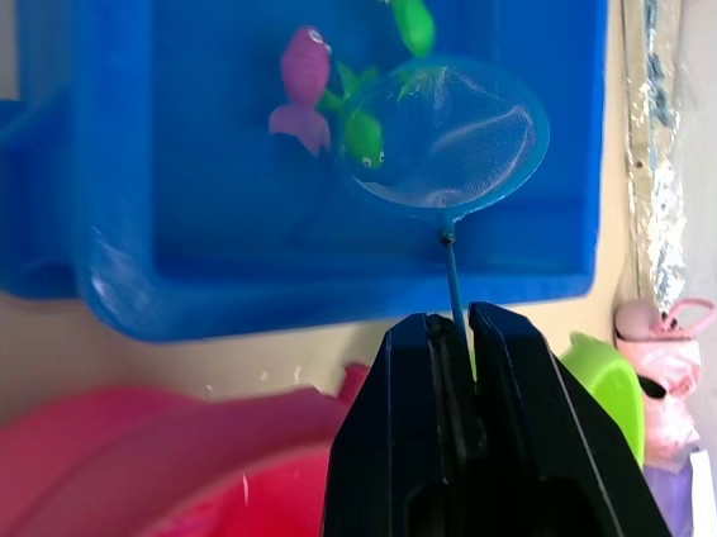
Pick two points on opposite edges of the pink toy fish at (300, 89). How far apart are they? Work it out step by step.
Real size ≈ 3.7 cm
Opposite edges: (300, 139), (301, 27)
Apparent size = √((301 - 300)² + (139 - 27)²) = 112 px
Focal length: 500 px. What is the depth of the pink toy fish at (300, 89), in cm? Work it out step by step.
Distance from the camera = focal length × real size / apparent size = 500 × 3.7 / 112 = 16.5 cm
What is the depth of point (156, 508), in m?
0.069
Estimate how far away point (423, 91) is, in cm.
17.6
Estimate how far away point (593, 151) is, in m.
0.217
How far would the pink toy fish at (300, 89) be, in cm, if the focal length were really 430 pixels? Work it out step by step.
Distance from the camera = focal length × real size / apparent size = 430 × 3.7 / 112 = 14.2 cm
